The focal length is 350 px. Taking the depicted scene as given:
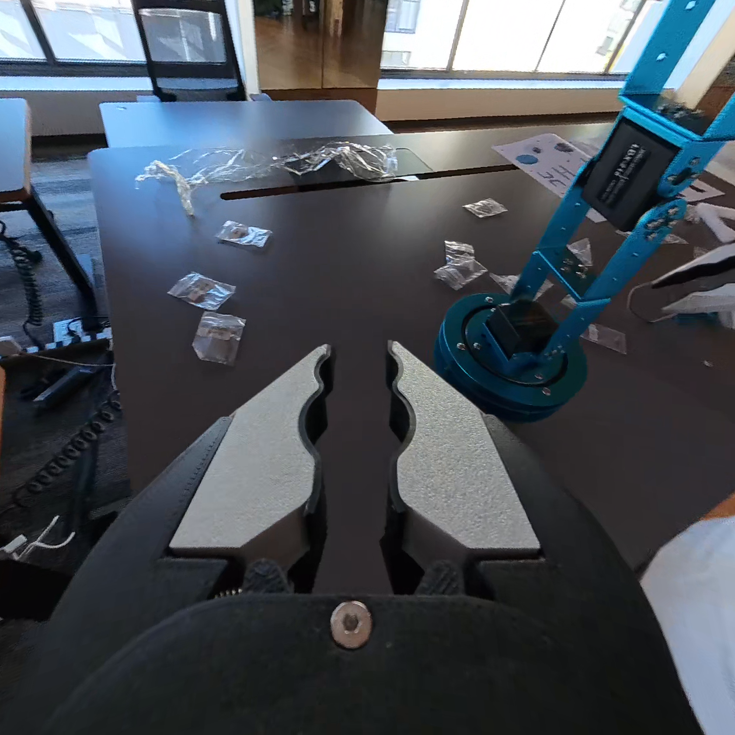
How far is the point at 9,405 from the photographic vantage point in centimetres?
132.1

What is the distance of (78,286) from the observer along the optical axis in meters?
1.638

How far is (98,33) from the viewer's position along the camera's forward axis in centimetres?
241.9

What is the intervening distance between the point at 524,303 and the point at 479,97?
4439 millimetres

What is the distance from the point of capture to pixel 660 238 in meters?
0.196

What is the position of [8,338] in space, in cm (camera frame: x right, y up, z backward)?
(-141.1, 11.1, -137.0)

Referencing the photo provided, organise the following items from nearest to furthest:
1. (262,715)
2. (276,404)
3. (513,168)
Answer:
(262,715), (276,404), (513,168)

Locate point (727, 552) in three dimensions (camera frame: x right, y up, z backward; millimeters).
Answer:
(269, -139, -262)

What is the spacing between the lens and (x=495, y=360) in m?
0.277

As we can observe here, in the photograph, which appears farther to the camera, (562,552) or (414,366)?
(414,366)

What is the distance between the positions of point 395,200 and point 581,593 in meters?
0.588

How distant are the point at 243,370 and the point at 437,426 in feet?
0.894

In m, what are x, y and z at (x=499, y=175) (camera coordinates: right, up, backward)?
(0.247, 0.355, -0.673)

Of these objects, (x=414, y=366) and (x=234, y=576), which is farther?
(x=414, y=366)

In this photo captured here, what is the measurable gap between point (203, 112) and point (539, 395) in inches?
78.02

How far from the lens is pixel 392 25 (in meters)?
3.212

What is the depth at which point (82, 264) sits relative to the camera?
1805 millimetres

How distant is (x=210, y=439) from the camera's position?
87 mm

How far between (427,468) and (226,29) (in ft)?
8.510

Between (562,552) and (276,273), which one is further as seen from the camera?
(276,273)

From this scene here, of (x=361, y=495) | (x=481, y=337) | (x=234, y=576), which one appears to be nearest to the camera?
(x=234, y=576)

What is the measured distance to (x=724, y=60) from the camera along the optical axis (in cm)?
448.1

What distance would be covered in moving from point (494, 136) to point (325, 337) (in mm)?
713
